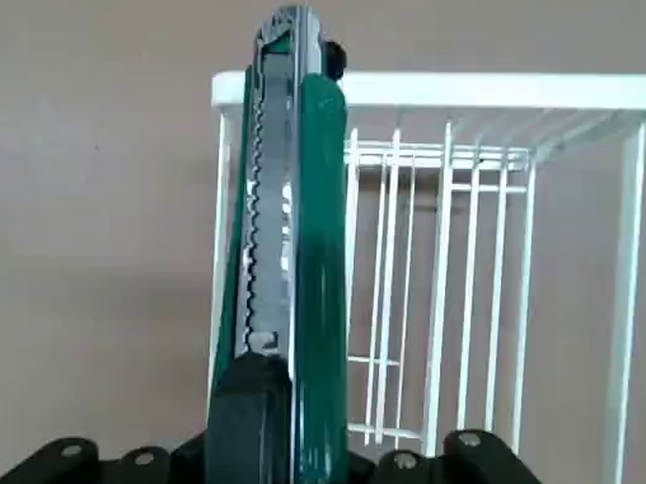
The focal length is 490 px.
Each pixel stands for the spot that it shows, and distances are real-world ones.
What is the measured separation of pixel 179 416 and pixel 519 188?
0.31 metres

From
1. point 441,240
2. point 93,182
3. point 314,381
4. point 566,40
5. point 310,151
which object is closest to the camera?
point 314,381

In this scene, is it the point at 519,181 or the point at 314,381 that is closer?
the point at 314,381

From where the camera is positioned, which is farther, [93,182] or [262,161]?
[93,182]

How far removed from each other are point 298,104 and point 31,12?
1.224 ft

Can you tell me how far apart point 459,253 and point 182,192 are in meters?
0.21

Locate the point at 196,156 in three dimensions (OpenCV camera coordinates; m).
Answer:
(-0.099, -0.067, 0.379)

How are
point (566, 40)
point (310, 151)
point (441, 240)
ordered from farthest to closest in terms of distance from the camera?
1. point (566, 40)
2. point (441, 240)
3. point (310, 151)

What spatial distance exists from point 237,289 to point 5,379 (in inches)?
14.85

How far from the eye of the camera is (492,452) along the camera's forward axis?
3.99 inches

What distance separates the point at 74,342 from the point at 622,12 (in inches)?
18.92

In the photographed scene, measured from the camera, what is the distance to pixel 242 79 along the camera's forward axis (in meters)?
0.20

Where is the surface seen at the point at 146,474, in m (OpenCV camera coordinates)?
(-0.036, 0.048, 0.100)

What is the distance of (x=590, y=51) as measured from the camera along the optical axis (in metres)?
0.36

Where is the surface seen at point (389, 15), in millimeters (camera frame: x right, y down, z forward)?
(49, -168, 366)

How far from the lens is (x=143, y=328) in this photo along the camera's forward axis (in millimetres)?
385

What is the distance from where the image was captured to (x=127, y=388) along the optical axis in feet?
1.27

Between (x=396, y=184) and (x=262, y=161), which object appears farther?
(x=396, y=184)

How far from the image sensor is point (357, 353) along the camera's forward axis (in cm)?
37.1

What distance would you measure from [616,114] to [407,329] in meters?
0.21

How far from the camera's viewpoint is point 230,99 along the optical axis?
19.7 cm

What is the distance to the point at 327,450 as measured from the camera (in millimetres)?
106

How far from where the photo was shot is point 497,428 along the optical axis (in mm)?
368
